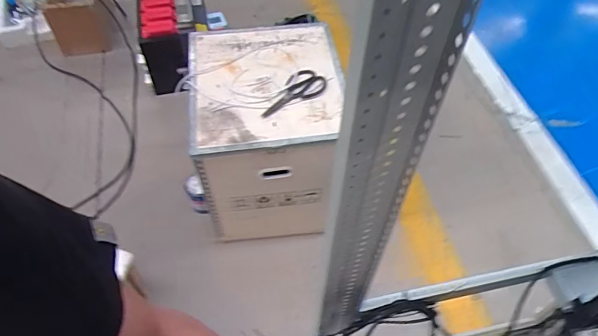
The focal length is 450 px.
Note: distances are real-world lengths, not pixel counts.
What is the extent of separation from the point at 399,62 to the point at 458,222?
1.416 m

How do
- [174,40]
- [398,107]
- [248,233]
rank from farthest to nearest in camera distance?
[174,40]
[248,233]
[398,107]

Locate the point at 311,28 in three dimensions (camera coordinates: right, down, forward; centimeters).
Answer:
(4.0, -45.5, 145.5)

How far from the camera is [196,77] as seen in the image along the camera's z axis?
134.6 centimetres

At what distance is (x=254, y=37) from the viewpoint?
1.477 meters

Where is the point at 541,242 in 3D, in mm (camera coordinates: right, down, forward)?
(883, 271, 1629)

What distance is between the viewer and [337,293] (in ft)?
2.711

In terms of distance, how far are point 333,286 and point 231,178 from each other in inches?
23.46

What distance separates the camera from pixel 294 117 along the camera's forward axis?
1256 millimetres

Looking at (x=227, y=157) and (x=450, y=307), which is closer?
(x=227, y=157)

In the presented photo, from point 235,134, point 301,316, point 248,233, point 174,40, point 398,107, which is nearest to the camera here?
point 398,107

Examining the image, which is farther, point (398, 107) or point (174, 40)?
point (174, 40)

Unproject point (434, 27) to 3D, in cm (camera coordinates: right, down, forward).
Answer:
(11.0, -11.5, 36.5)

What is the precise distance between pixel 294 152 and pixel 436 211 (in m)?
0.695

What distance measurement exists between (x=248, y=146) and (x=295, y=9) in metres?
1.724

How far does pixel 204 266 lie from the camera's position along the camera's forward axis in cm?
158.0

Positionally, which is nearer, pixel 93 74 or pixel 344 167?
pixel 344 167

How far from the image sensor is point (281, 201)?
4.655 feet

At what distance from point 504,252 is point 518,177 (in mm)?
363

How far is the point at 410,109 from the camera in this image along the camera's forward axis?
441mm

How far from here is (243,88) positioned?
1.328 metres

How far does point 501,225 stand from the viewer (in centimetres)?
167.5

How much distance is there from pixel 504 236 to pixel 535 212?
0.601 feet
